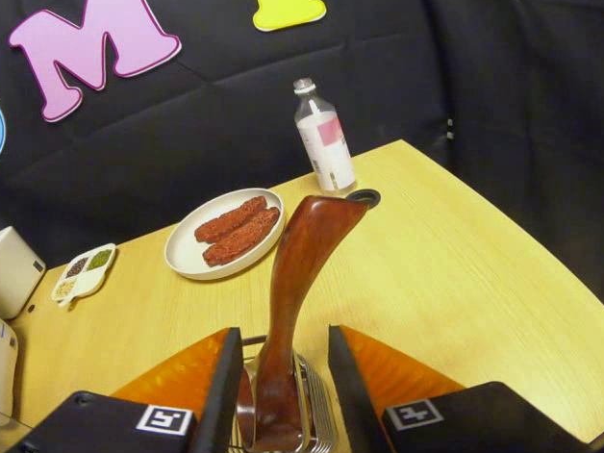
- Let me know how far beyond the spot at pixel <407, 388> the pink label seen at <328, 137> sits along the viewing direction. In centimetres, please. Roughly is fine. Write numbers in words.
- Twenty-nine centimetres
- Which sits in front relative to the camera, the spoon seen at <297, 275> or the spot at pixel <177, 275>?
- The spoon seen at <297, 275>
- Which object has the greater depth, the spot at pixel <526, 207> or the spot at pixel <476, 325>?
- The spot at pixel <526, 207>
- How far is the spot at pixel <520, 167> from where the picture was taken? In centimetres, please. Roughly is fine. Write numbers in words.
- Fifty-five centimetres
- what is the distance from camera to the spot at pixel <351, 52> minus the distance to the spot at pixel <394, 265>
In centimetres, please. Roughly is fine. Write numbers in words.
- Twenty-five centimetres
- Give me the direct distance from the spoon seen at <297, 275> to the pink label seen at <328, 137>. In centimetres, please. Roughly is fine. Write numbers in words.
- Twenty-nine centimetres
